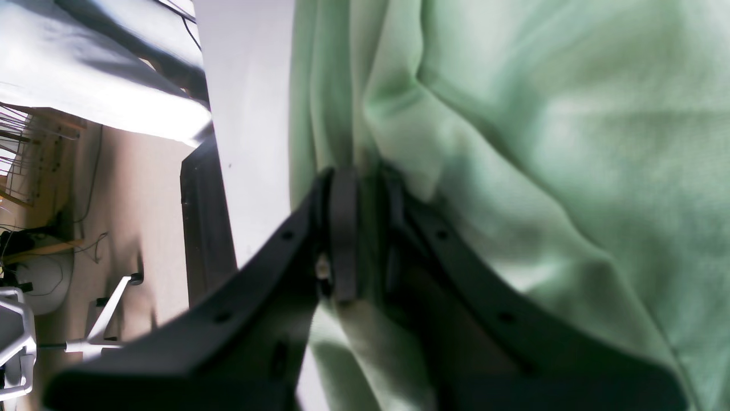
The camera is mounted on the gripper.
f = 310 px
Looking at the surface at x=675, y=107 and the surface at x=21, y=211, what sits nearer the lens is the surface at x=675, y=107.
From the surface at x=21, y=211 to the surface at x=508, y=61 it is 358.8 centimeters.
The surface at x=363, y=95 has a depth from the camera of 11.7 centimeters.
